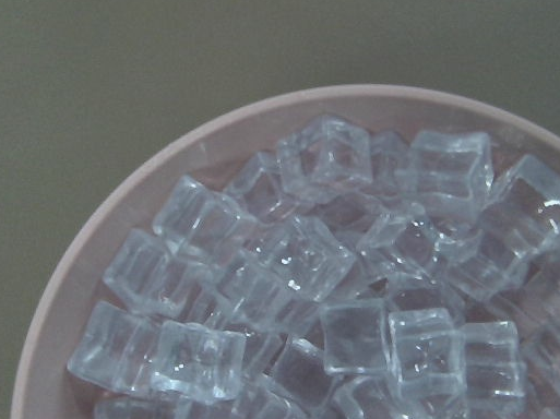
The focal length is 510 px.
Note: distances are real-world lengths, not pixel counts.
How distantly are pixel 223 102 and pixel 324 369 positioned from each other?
0.14 meters

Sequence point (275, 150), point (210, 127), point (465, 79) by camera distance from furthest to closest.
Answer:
point (465, 79), point (275, 150), point (210, 127)

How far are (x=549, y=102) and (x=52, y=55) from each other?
0.806 ft

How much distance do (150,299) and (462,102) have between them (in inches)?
4.58

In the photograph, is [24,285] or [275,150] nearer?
[275,150]

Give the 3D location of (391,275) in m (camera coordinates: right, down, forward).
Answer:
(0.040, 0.024, 0.181)

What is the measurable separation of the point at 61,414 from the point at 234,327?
0.06 m

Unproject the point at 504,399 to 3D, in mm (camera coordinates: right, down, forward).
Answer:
(78, 66, 174)

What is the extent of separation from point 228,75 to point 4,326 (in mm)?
164

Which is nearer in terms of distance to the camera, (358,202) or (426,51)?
(358,202)

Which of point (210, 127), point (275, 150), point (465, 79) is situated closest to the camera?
point (210, 127)

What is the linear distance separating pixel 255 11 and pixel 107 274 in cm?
15.6

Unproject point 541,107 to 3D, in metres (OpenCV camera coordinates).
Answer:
(0.125, -0.049, 0.243)

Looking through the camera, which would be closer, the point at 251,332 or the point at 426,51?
the point at 251,332

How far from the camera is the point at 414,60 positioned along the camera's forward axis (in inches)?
9.80

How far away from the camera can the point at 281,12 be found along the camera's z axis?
25.5 cm

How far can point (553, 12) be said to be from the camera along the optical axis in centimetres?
24.7

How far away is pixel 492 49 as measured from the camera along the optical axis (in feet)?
0.81

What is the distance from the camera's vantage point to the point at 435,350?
0.17 meters

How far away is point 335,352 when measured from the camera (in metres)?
0.18

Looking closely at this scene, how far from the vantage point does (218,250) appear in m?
0.17

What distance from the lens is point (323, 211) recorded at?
182mm

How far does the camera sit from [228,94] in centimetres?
25.2
